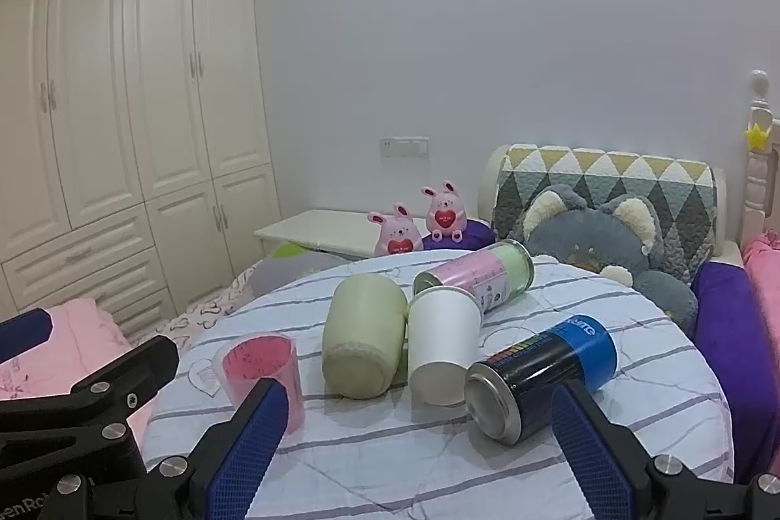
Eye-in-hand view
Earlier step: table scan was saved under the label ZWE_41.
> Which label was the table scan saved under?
ZWE_41
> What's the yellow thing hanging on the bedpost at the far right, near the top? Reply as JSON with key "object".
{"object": "yellow star ornament"}
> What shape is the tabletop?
The tabletop is round.
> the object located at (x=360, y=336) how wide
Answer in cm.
7.2 centimetres.
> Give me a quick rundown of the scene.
A round table with a striped white cloth holds a few cups, cans and a pale green container, with dark gripper fingers in the foreground. Behind it are a chair with a grey plush toy, two pink bunny figures and a plain wall. Cream wardrobes stand on the left.
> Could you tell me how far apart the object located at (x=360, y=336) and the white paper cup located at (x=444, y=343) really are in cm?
6.9 centimetres.
